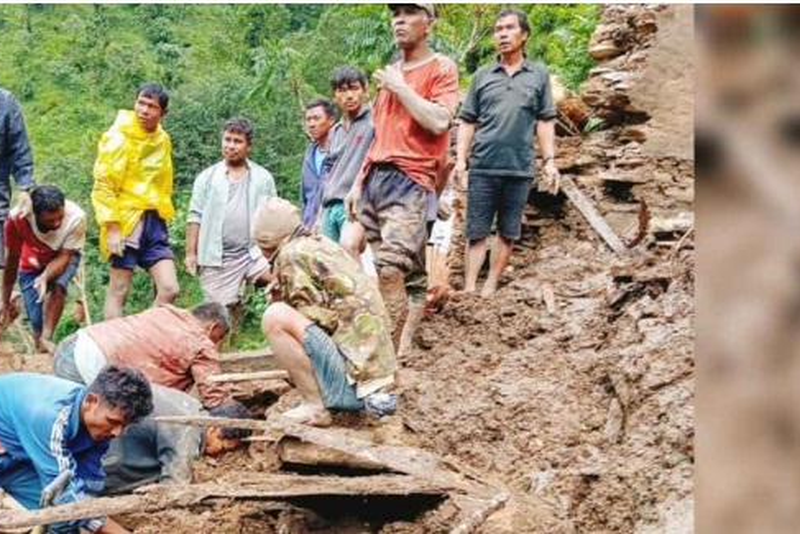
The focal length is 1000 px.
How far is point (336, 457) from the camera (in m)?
2.988
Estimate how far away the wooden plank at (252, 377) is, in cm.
365.4
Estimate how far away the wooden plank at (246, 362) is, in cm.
410.9
